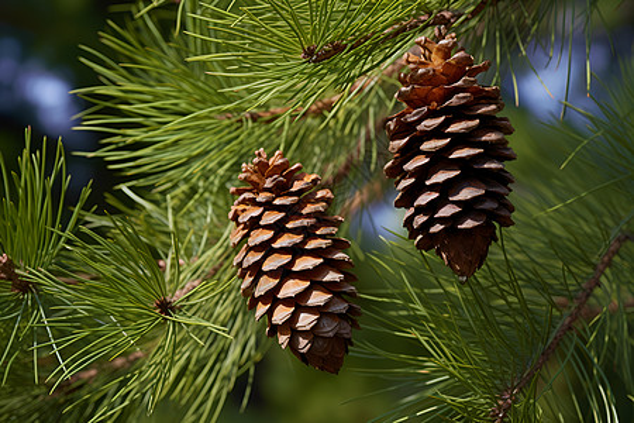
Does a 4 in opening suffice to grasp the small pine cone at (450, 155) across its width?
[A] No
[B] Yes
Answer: B
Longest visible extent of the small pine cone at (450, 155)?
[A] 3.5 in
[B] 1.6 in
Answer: A
